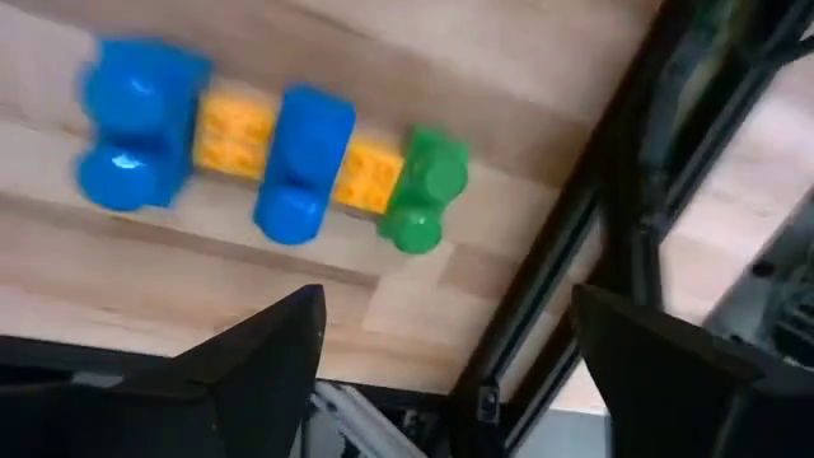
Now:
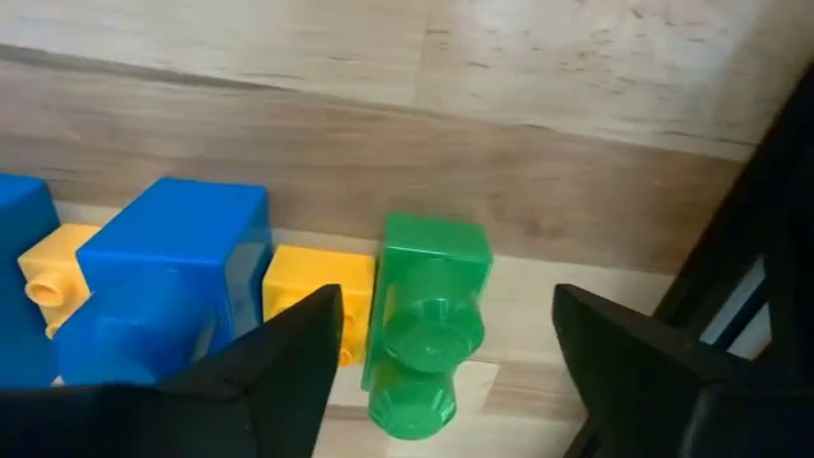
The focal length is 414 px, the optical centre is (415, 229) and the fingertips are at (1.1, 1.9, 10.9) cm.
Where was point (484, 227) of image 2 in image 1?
[461, 141]
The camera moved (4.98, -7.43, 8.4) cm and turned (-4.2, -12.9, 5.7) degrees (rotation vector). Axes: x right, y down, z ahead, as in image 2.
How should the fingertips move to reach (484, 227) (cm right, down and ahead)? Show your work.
Match in image 1: (461, 141)
Lens distortion: small
With the camera's turn undone = (461, 141) rotated by (4.2, 12.9, -5.7) degrees = (550, 94)
Parallax in y = 94 - 227 = -133 px
Pixels from centre = 94 - 229 = -135 px
Depth = (focal length * move down - pixels from centre * move ahead) / parallax = (414 * (-7.43) - (-135) * 8.4) / (-133) = (-3076.02 - (-1134)) / (-133) = -1942.02 / (-133) = 14.6 cm
Right of the camera = (x - centre x) * depth / focal length = (484 - 415) * 14.6 / 414 = 2.4 cm
Down from the camera = (y - centre y) * depth / focal length = (227 - 229) * 14.6 / 414 = -0.1 cm
From the fingertips = (right, down, depth) - fingertips = (2.4, -0.1, 14.6) - (1.1, 1.9, 10.9) = (1.3, -2.0, 3.7) cm
Is that point where the fingertips would close? no
